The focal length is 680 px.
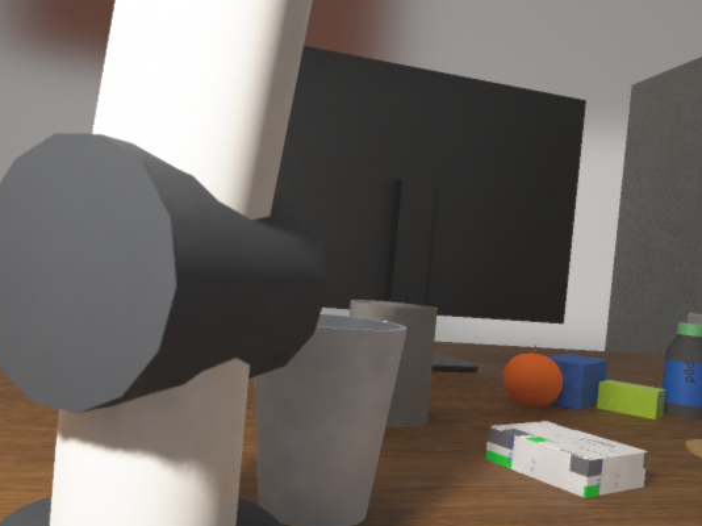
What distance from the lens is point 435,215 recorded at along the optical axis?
3.529 feet

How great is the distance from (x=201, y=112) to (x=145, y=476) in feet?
0.399

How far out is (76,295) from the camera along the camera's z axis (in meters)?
0.209

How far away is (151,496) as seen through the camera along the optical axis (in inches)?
8.75

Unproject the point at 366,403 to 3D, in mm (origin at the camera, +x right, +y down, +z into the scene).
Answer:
(8, 75, 361)

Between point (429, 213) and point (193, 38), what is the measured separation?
842 millimetres

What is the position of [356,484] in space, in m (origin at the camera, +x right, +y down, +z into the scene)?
(0.003, 0.121, 0.368)

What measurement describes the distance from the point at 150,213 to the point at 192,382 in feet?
0.205

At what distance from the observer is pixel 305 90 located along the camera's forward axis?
0.997 m

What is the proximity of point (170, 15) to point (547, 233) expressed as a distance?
100.8cm

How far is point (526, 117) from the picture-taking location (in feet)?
3.698

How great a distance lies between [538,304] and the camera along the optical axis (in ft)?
3.759

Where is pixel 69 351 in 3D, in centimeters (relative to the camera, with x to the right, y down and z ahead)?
(-8.9, 2.8, 20.9)

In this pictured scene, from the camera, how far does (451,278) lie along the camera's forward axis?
1088mm

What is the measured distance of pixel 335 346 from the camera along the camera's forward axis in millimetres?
349

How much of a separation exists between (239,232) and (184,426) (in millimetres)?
69

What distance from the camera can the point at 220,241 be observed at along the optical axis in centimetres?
21.5
